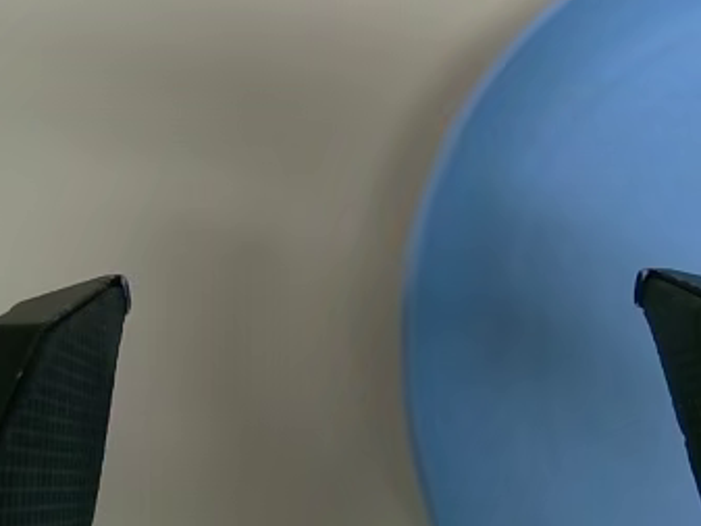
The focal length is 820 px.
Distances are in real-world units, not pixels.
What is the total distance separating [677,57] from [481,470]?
9.7cm

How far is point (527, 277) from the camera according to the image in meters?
0.161

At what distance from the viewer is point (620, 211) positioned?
167 mm

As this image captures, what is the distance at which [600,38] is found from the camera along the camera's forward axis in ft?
0.567

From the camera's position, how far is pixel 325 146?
0.183m

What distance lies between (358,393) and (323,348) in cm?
1.2

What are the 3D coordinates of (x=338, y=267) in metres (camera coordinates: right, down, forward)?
(-0.003, 0.001, 0.170)

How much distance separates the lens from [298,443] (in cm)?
15.3

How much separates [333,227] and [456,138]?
3.3cm

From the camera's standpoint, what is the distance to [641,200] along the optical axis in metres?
0.168

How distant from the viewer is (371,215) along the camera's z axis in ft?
0.572

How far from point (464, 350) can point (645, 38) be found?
0.259 ft

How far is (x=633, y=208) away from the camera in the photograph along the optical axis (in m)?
0.167

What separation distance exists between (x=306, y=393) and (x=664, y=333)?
0.073 metres

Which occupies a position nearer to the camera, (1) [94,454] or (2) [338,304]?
(1) [94,454]

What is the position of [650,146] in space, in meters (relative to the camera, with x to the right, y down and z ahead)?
(0.061, -0.024, 0.172)

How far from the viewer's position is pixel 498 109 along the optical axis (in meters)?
0.164

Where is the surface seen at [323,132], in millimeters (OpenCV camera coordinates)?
(-6, -30, 185)

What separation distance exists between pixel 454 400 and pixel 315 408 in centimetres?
2.6

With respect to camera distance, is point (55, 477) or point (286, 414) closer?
point (55, 477)
